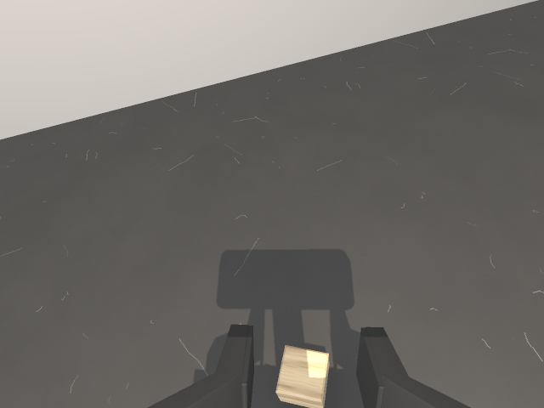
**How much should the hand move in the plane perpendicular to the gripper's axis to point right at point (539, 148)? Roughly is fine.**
Right: 21 cm and up: 3 cm

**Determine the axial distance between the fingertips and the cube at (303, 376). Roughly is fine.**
~5 cm

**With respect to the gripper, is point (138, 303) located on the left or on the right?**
Left

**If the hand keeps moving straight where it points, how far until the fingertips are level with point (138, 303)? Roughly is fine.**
~12 cm

